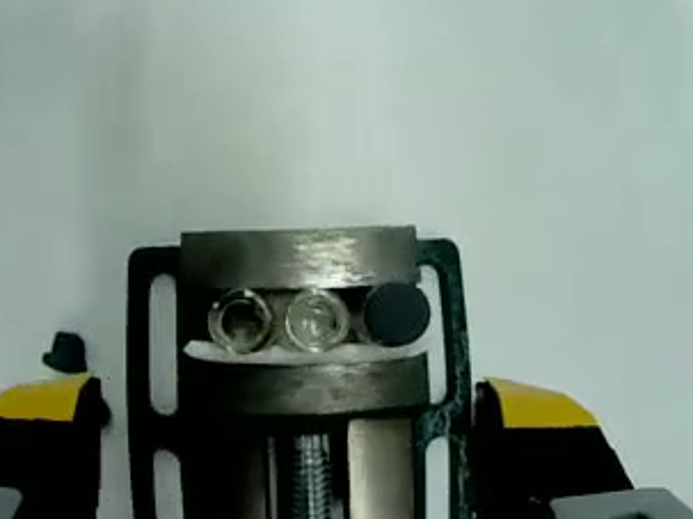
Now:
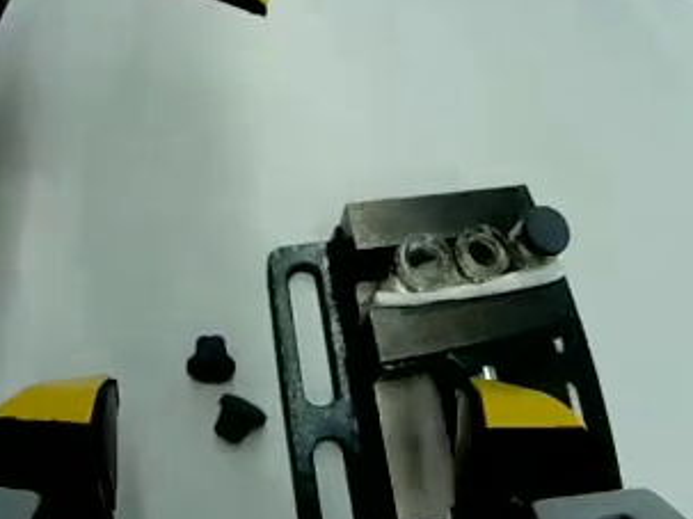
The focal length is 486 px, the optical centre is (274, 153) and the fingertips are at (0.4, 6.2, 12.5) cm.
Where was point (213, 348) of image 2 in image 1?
[69, 345]
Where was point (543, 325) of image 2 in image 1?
[384, 404]
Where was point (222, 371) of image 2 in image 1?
[75, 368]
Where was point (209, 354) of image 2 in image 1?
[65, 350]
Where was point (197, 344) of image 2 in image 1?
[55, 339]
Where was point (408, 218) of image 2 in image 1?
[246, 261]
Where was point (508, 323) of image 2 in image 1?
[341, 397]
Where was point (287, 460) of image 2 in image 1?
[127, 460]
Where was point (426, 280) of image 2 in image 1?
[243, 339]
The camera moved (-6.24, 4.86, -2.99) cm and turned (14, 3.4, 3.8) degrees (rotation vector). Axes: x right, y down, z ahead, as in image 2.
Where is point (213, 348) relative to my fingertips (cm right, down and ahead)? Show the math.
In image 1: (69, 345)
Lens distortion: too large to triangulate
Depth ≈ 17.3 cm
Right of the camera ≈ -2.3 cm
Down from the camera ≈ 7.4 cm
Offset = (right, down, depth) − fingertips = (-2.3, 7.4, 17.3) − (0.4, 6.2, 12.5) = (-2.7, 1.2, 4.8) cm
Between the fingers? no
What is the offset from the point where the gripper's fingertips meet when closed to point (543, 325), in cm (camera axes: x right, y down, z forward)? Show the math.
In image 1: (384, 404)
Lens distortion: significant, but it mostly cancels in the depth
Without the rotation = (384, 404) rotated by (-14, -3.4, -3.8) degrees = (394, 566)
Disparity in y = 566 − 325 = 241 px
Pixels from centre = 566 − 153 = 413 px
Depth = (focal length × move down − pixels from centre × move ahead) / disparity = (486 × 4.86 − 413 × (-2.99)) / 241 = (2361.96 − (-1234.87)) / 241 = 3596.83 / 241 = 14.9 cm
Right of the camera ≈ 9.7 cm
Down from the camera ≈ 6.2 cm
Offset = (right, down, depth) − fingertips = (9.7, 6.2, 14.9) − (0.4, 6.2, 12.5) = (9.3, 0.0, 2.4) cm
Between the fingers? no
